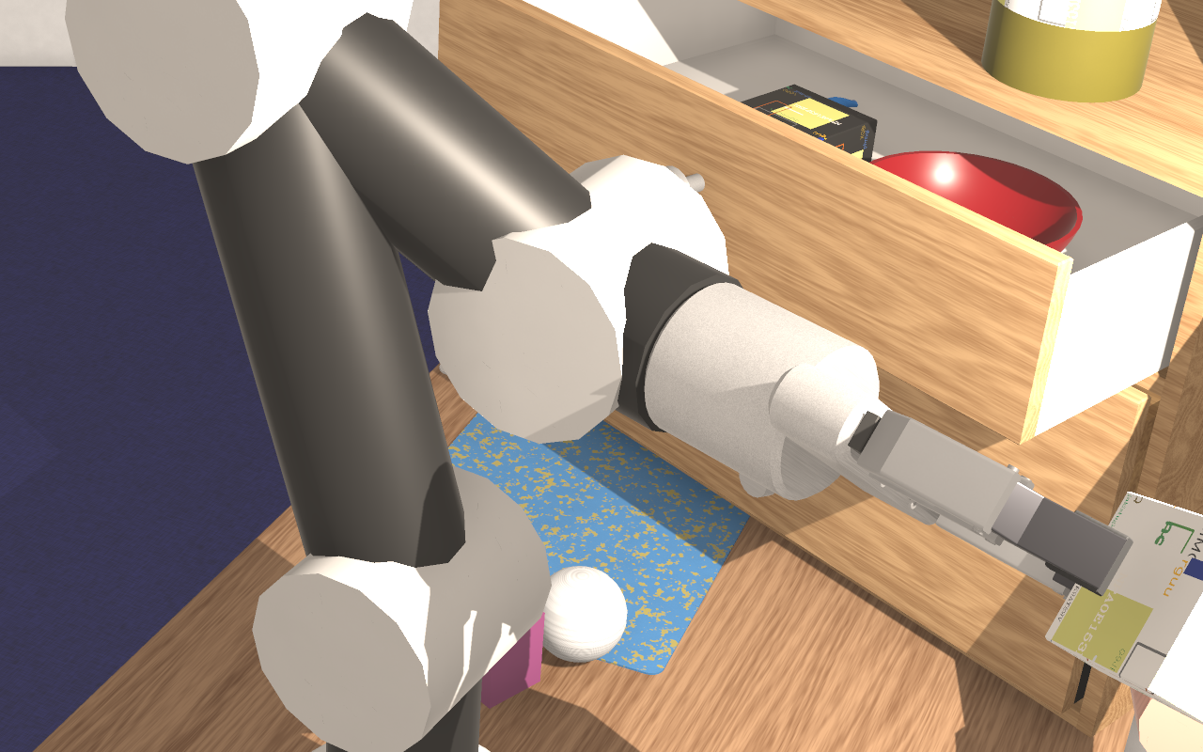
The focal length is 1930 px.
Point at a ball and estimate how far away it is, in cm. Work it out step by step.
Position in the image: (583, 614)
Edge pixels: (583, 661), (586, 567)
Apparent size = √((586 - 583)² + (661 - 567)²) = 94 px
True size ≈ 5.5 cm
Depth = focal length · true size / apparent size = 1930 · 5.5 / 94 = 112.9 cm
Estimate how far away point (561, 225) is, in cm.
84.5
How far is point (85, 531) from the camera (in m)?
2.310
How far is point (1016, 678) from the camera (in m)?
1.140
